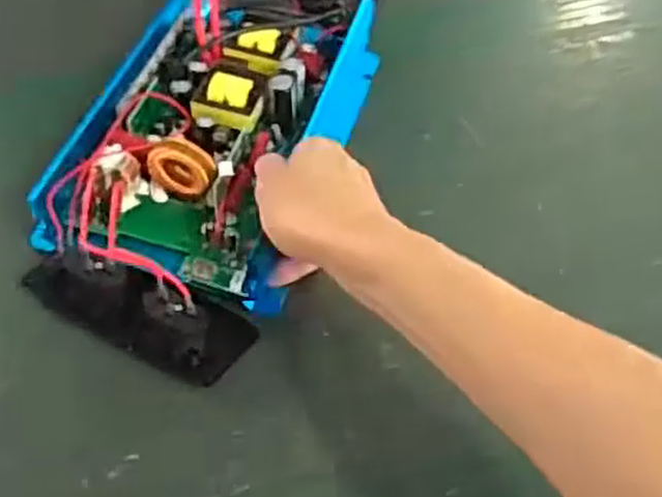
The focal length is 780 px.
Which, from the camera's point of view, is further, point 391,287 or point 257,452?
point 257,452

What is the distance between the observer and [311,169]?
405 mm

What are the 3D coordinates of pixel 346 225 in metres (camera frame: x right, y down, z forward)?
(0.007, -0.011, 0.374)

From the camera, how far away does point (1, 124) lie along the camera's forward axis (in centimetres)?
121.8

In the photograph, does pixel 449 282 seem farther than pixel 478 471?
No

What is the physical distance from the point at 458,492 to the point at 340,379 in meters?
0.093

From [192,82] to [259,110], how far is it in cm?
5.3

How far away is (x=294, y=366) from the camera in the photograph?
0.475 meters

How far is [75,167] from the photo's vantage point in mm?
485

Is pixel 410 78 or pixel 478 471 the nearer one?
pixel 478 471

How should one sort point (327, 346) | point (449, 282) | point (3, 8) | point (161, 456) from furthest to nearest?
1. point (3, 8)
2. point (327, 346)
3. point (161, 456)
4. point (449, 282)

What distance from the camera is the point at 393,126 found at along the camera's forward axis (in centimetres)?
128.2

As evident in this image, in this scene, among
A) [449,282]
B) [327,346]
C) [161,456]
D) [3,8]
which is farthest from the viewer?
[3,8]

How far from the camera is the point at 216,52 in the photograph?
1.851 ft

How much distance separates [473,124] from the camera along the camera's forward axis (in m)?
1.217

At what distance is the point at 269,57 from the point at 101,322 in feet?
0.734

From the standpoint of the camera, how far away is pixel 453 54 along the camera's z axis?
1205 mm

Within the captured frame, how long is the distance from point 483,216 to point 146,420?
897 mm

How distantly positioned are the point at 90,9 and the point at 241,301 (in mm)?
894

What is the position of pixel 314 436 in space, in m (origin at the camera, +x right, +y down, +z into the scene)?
(-0.010, 0.109, 0.456)

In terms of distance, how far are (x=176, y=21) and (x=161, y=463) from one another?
1.056 ft

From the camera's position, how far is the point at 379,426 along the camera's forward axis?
460 mm

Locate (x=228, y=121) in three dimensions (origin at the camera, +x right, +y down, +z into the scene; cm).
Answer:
(-6.9, -8.6, 52.6)
